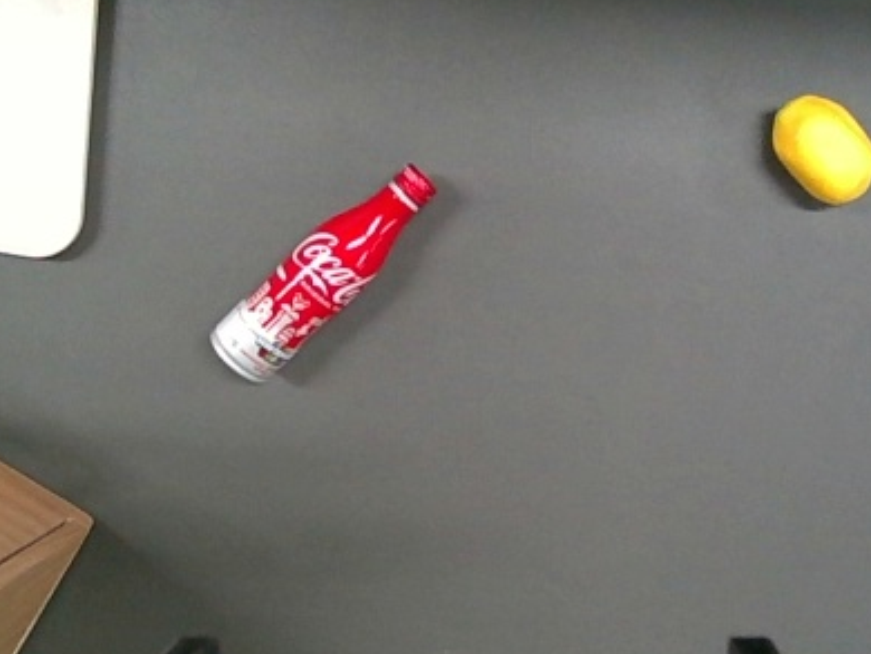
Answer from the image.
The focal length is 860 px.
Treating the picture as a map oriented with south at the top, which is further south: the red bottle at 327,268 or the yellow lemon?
the yellow lemon
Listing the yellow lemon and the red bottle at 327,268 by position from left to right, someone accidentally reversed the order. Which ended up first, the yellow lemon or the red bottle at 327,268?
the yellow lemon
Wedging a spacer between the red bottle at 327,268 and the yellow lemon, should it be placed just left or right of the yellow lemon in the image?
left
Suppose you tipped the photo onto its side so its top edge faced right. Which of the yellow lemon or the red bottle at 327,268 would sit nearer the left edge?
the red bottle
